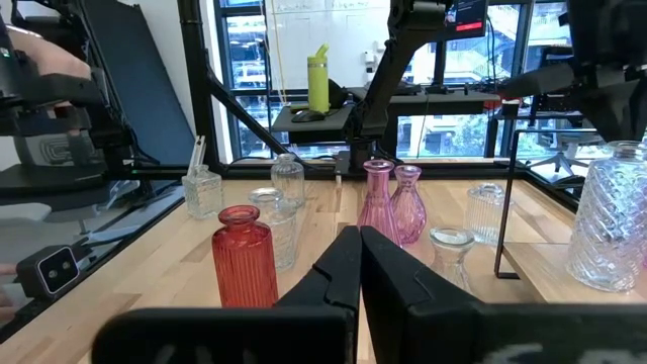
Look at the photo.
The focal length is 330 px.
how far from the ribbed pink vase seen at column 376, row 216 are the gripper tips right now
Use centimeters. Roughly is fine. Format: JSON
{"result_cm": 28}
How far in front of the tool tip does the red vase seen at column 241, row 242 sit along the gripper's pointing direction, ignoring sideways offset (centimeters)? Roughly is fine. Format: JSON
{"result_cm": 14}
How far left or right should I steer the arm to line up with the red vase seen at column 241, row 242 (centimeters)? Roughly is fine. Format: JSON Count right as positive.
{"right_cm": -9}
